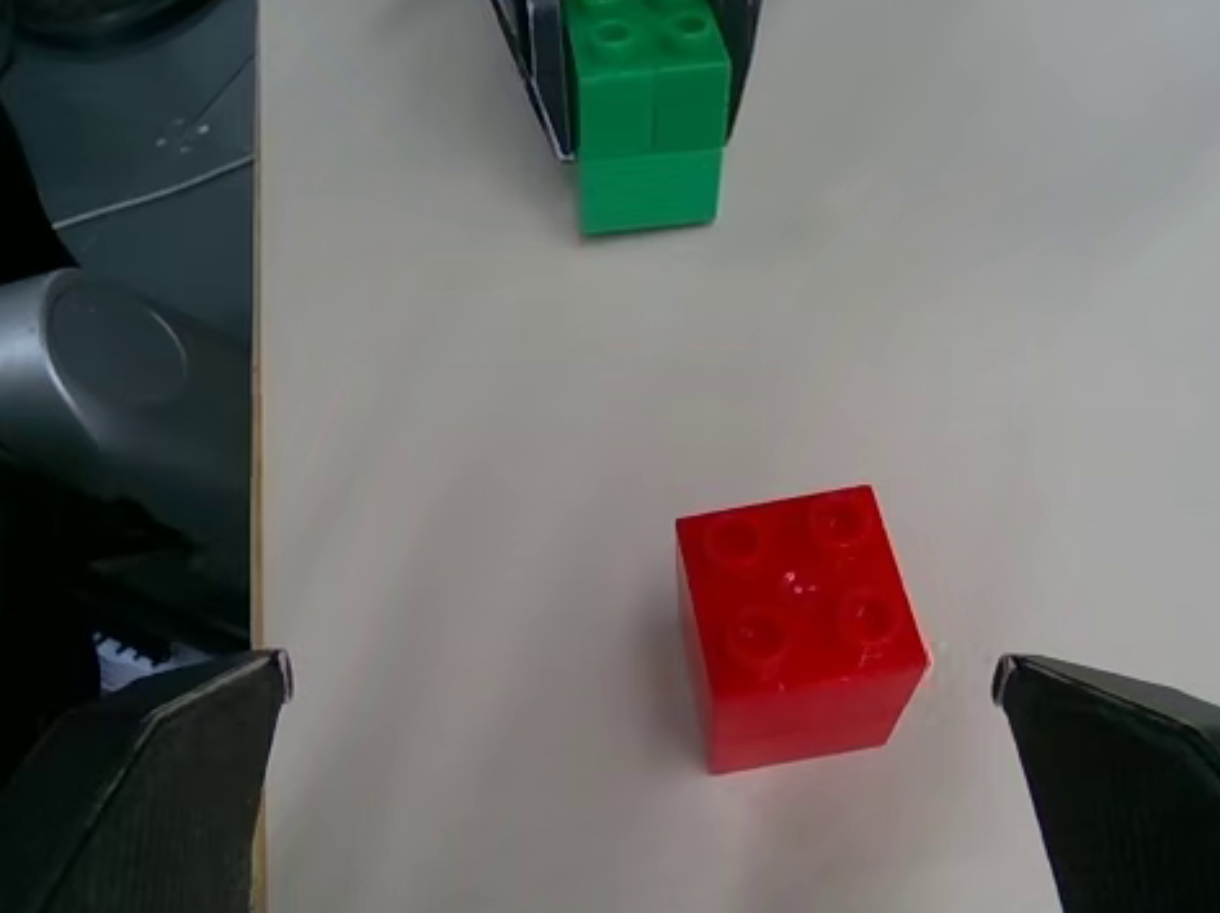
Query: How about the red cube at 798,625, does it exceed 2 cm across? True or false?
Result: true
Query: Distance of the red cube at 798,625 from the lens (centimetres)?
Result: 14.3 cm
